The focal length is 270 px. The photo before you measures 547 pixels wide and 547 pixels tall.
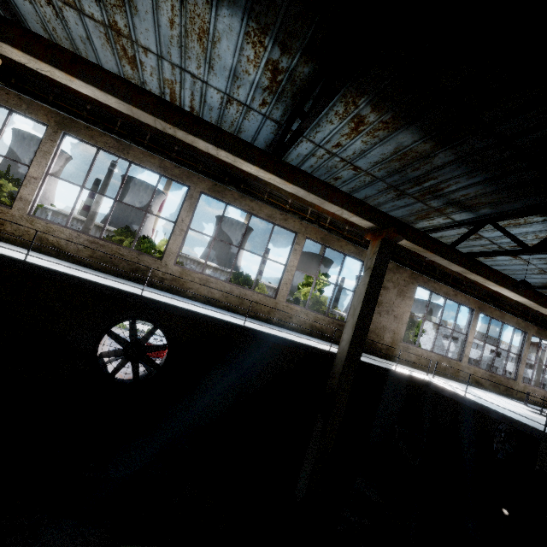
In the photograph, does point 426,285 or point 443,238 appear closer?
point 443,238

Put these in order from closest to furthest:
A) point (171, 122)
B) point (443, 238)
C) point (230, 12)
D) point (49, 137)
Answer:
point (230, 12)
point (171, 122)
point (49, 137)
point (443, 238)

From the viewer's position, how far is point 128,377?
884cm

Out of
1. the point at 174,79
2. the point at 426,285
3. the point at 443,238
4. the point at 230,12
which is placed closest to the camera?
the point at 230,12

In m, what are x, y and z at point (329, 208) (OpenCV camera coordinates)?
(1.54, -1.80, 7.54)

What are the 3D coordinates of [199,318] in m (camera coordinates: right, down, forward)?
(-1.85, 1.12, 6.83)

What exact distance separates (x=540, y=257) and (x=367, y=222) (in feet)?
25.5

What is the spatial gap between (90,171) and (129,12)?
4267mm

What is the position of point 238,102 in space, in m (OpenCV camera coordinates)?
(-0.94, -4.53, 7.23)

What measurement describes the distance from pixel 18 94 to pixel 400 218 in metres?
12.7

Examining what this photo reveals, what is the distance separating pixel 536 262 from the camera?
10664mm

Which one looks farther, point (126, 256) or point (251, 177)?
point (251, 177)

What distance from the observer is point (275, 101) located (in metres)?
6.77

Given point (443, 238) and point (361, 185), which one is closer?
point (361, 185)

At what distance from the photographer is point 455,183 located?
300 inches

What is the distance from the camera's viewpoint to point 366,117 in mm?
6352

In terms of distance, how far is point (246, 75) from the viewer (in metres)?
6.28

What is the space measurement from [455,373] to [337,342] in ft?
21.6

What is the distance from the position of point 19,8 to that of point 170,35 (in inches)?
160

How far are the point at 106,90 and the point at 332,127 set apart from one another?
512 cm

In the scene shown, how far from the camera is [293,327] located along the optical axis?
10.2 meters

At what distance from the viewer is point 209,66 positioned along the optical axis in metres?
6.36

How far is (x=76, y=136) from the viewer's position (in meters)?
8.02
